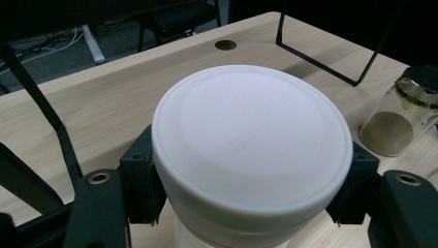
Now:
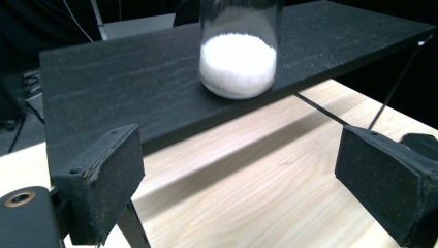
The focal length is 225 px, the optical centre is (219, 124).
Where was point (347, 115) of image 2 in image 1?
[338, 64]
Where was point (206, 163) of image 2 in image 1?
hidden
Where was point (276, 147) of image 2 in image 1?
hidden
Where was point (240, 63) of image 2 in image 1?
out of view
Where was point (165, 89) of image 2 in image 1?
out of view
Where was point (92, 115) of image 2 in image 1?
out of view
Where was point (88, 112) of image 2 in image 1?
out of view
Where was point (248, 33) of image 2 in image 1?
out of view
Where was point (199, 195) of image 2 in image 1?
hidden
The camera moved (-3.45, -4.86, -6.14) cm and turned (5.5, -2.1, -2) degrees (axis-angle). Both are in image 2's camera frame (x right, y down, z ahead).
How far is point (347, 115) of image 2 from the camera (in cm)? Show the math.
In image 1: (338, 64)
Lens distortion: small
With the camera's turn undone = (338, 64) rotated by (-5.5, 2.1, 2) degrees = (348, 90)
Shift in y = 90 - 115 = -25 px
Pixels from centre = 90 - 124 = -34 px
Depth = (focal length × move down - pixels from centre × move ahead) / shift = (225 × (-4.86) - (-34) × (-6.14)) / (-25) = (-1093.5 - 208.76) / (-25) = -1302.26 / (-25) = 52.1 cm
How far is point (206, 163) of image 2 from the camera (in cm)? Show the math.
In image 1: hidden, so can't triangulate
Depth ≈ 41.0 cm
